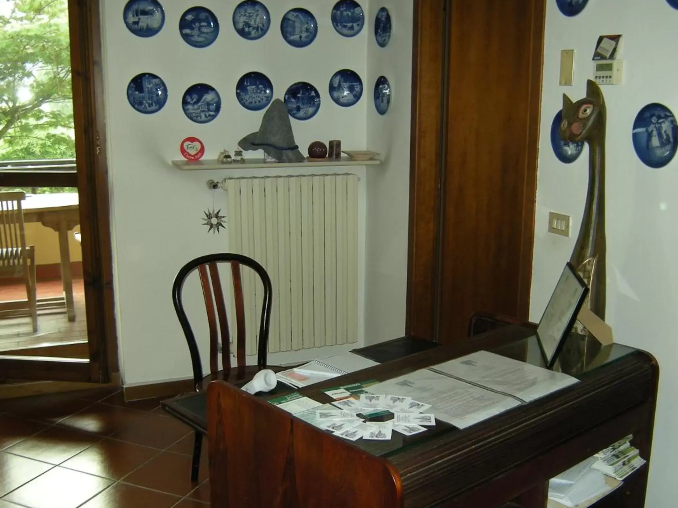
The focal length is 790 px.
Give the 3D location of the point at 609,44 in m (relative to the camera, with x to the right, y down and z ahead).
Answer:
(0.83, -0.64, 2.44)

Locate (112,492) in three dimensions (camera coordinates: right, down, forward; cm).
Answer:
(-88, 93, 306)

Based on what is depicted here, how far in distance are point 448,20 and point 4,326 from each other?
8.62ft

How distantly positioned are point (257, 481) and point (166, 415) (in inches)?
74.6

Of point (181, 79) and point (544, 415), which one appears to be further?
point (181, 79)

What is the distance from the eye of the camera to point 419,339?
3.02 m

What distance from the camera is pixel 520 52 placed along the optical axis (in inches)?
144

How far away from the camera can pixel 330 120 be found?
4054mm

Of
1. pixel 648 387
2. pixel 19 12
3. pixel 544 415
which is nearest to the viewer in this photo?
pixel 544 415

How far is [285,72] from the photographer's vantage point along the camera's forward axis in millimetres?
3936

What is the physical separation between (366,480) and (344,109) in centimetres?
270

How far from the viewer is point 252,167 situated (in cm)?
376

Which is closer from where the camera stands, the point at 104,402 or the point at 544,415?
the point at 544,415

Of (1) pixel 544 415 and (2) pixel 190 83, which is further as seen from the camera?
(2) pixel 190 83

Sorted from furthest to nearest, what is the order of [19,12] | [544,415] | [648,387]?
[19,12] → [648,387] → [544,415]

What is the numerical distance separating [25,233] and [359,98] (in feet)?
5.89

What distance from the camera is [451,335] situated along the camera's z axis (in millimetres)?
3787

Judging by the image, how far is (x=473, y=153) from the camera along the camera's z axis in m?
3.64

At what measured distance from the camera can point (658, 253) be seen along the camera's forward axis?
236 cm

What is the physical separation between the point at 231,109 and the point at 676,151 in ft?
7.27

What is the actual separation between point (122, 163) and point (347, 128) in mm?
1142

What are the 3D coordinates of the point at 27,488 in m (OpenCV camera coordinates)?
(-1.22, 0.92, 3.08)

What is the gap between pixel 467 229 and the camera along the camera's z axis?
371cm
